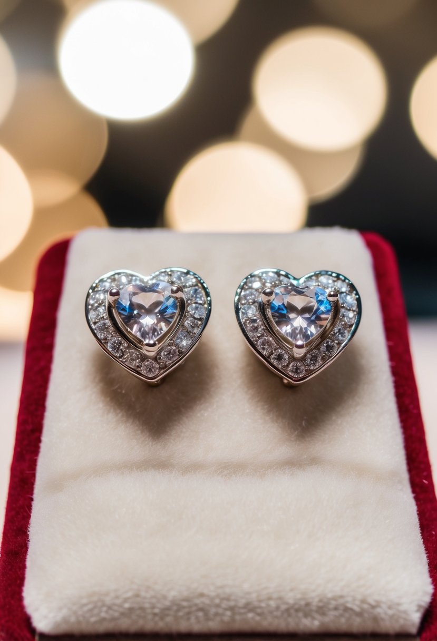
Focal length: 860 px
the white velvet cushion @ x=223, y=466 real width (m) = 0.04
measured depth of the white velvet cushion @ x=223, y=466 (m) = 0.08
